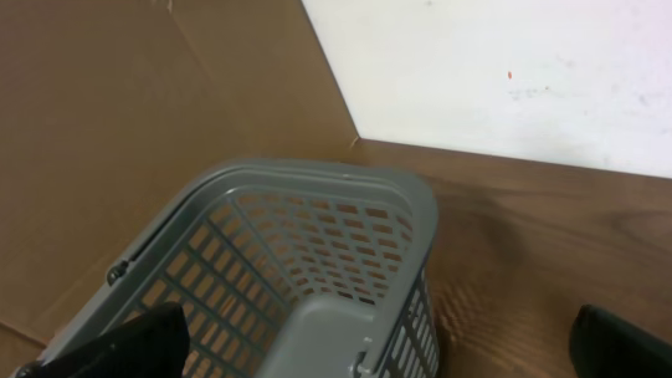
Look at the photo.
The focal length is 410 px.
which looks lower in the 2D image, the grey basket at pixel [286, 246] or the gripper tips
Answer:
The gripper tips
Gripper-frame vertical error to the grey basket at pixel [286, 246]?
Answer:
23.0 cm down
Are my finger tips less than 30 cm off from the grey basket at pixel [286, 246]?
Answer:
No
